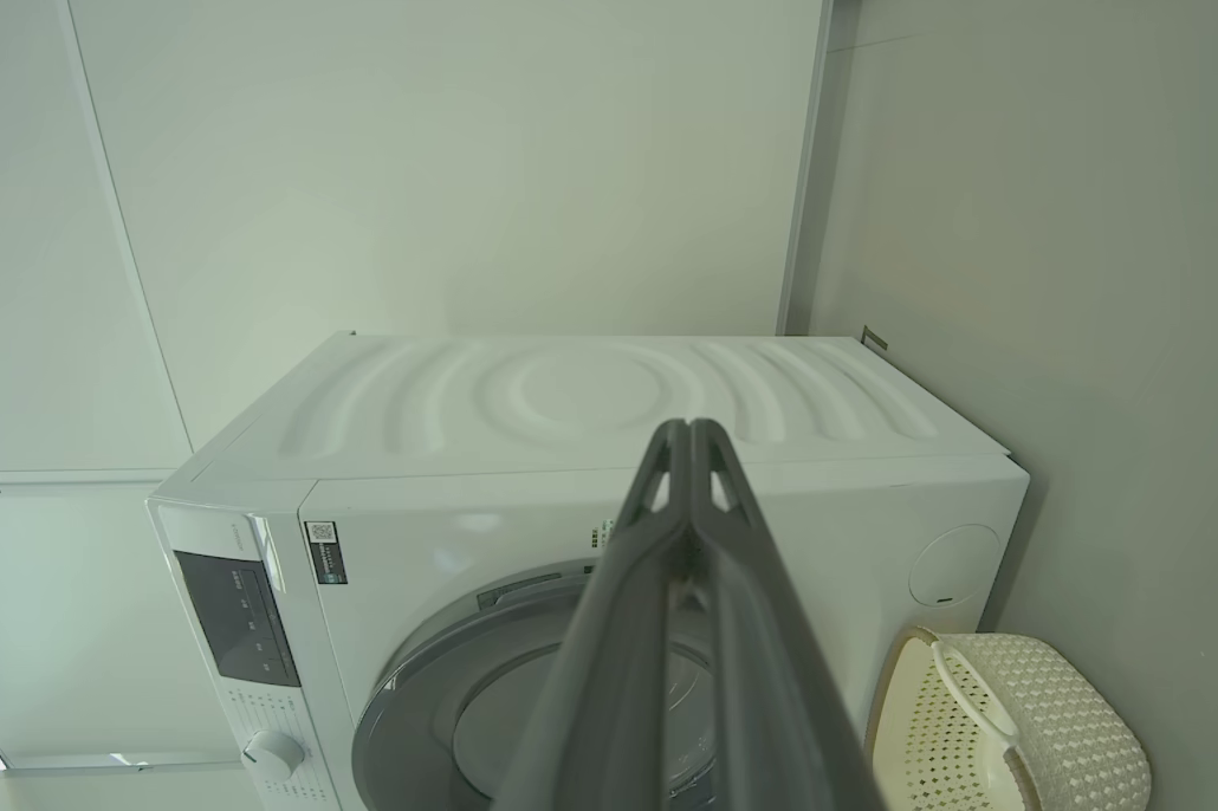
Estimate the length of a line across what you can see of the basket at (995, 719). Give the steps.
Real span ≈ 22.6 cm
Edges: (870, 719), (1120, 719)
Span in pixels = 1120 - 870 = 250 px
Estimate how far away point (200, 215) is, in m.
0.932
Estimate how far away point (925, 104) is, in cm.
79.5
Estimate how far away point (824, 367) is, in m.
0.794
